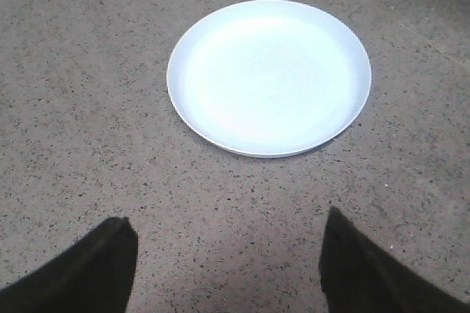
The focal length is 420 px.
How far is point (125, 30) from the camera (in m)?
0.446
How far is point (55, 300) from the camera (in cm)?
7.8
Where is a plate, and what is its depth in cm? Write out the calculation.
Position in the image: (269, 76)
Edge pixels: (167, 78), (370, 78)
Size in the image = 370 − 167 = 203 px
Physical size ≈ 18.1 cm
Depth = focal length × physical size / size in the image = 420 × 18.1 / 203 = 37.4 cm
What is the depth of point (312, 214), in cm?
32.5
